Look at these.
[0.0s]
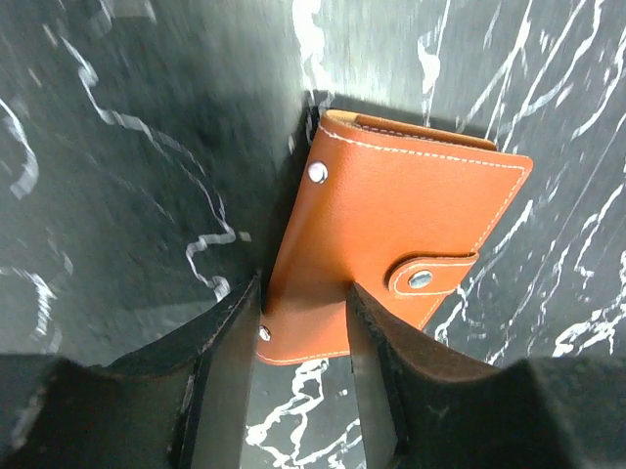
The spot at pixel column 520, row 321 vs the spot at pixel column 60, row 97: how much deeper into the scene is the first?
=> 5.3 inches
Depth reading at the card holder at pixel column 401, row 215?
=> 5.0 inches
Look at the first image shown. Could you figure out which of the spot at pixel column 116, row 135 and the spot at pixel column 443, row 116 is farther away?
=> the spot at pixel column 443, row 116
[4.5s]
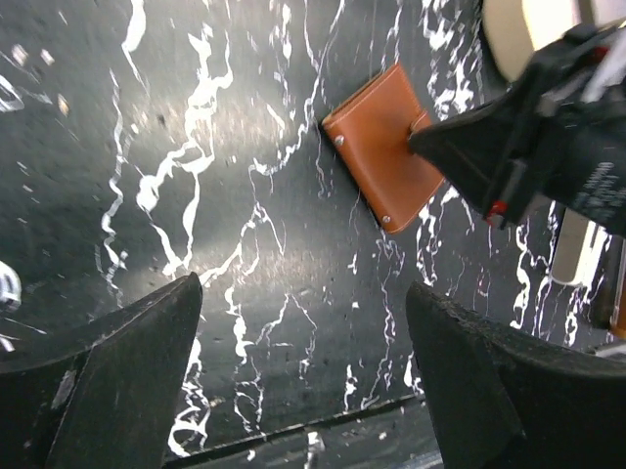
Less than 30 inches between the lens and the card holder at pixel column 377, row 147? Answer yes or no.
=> yes
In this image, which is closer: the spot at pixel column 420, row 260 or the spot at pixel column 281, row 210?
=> the spot at pixel column 281, row 210
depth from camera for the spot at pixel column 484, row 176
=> 9.4 inches
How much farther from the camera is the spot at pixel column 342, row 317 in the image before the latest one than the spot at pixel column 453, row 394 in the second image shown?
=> 2.2 inches
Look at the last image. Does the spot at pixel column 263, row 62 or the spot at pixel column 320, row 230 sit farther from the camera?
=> the spot at pixel column 320, row 230
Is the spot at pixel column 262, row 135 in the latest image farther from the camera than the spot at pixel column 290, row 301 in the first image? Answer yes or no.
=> yes
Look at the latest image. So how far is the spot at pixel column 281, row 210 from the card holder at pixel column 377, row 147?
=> 3.3 inches
